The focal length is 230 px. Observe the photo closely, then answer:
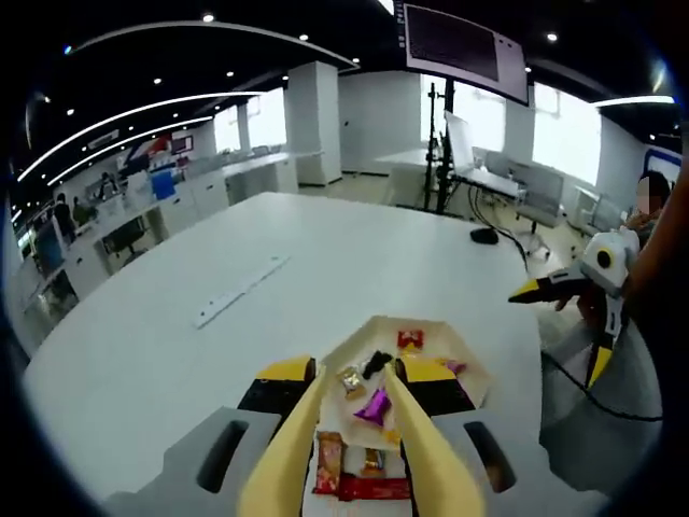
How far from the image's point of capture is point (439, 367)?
86mm

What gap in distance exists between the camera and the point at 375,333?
13.07 inches

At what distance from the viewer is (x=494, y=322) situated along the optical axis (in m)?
0.343

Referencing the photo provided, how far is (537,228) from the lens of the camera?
8.153 feet

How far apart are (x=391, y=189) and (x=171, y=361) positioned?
2476 millimetres

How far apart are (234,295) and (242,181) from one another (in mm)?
3188

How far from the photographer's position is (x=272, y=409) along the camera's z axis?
0.205 ft

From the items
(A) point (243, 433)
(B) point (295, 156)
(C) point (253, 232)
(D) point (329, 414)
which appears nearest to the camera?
(A) point (243, 433)

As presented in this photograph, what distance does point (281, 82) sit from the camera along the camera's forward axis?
3.874 metres

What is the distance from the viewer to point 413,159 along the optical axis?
87.70 inches

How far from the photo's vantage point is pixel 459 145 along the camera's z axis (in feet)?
2.466

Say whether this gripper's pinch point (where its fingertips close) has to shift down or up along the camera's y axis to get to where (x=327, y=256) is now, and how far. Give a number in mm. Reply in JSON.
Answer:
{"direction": "up", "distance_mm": 61}

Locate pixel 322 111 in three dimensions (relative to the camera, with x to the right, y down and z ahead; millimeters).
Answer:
(-579, -2749, 3508)

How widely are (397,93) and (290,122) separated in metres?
2.227

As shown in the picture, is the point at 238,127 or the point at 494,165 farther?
the point at 238,127

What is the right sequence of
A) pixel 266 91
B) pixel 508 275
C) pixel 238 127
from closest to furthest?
pixel 508 275 → pixel 266 91 → pixel 238 127

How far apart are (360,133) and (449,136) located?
14.076 feet

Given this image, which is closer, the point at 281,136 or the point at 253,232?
the point at 253,232

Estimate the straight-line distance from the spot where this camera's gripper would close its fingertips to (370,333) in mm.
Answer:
213

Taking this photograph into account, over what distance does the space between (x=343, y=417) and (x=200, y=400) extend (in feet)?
0.695

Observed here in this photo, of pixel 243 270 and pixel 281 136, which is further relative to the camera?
pixel 281 136

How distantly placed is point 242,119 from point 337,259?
20.882 feet

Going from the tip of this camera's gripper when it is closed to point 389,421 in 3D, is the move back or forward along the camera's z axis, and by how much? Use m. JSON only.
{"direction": "forward", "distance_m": 0.086}

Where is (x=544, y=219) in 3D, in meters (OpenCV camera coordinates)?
(2.023, -0.447, 1.762)

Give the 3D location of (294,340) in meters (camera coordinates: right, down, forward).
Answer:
(-0.094, 0.126, 0.337)

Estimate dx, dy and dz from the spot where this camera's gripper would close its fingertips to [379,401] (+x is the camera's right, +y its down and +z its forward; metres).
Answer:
(0.032, 0.111, 0.102)

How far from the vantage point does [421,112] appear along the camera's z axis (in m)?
3.595
